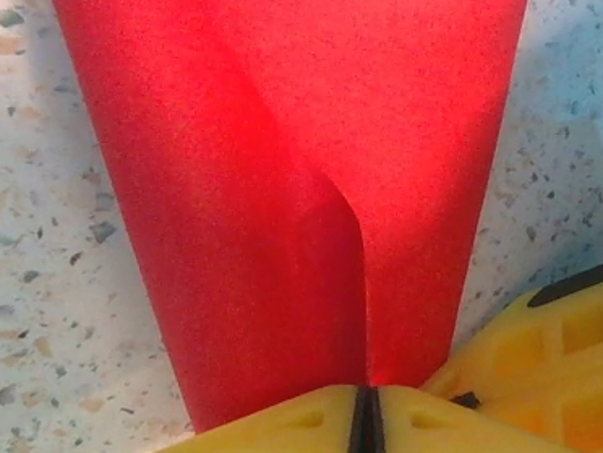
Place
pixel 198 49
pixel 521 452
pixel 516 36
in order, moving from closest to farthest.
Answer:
pixel 521 452, pixel 198 49, pixel 516 36

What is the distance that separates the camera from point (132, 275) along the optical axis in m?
0.10

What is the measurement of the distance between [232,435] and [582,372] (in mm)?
55

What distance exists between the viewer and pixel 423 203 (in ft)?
0.37

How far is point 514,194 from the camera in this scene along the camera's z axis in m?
0.12

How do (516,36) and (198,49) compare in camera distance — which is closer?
(198,49)

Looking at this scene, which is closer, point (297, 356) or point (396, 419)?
point (396, 419)

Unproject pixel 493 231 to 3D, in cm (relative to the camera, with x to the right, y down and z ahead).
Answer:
(3.8, 0.1, 12.1)

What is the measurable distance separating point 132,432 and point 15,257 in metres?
0.03

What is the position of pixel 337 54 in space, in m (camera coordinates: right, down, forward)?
(0.006, -0.028, 0.102)

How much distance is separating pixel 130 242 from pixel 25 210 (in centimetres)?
1.5

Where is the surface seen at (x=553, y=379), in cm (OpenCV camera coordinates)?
(4.0, 2.4, 9.8)

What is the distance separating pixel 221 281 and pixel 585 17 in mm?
88

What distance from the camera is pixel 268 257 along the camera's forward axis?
0.336 feet

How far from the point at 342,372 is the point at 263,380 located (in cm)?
1.4

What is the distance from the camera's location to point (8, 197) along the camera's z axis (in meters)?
0.09

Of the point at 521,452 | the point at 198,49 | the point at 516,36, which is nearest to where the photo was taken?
the point at 521,452

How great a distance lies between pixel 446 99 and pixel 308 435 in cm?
6.4

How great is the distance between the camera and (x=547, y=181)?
0.405 ft

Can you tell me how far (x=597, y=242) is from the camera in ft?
0.43

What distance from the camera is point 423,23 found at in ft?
0.35

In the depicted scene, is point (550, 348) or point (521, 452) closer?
point (521, 452)

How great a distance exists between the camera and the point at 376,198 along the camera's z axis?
0.11m
